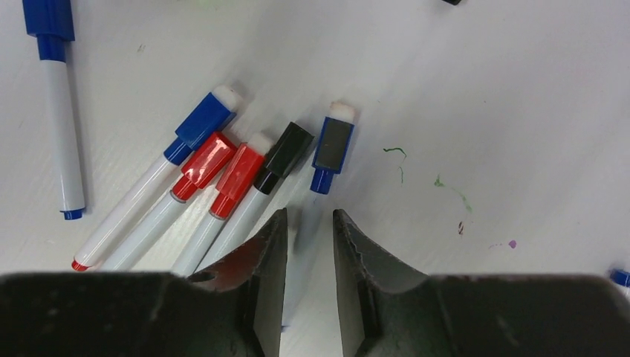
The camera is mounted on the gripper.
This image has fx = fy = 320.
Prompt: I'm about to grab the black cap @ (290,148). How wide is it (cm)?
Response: 1.2 cm

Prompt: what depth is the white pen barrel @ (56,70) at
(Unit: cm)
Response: 14.0 cm

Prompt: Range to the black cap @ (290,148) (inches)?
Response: 5.4 in

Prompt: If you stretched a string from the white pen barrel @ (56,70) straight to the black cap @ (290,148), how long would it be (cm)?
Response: 10.9 cm

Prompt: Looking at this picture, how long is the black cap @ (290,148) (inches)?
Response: 1.3 in

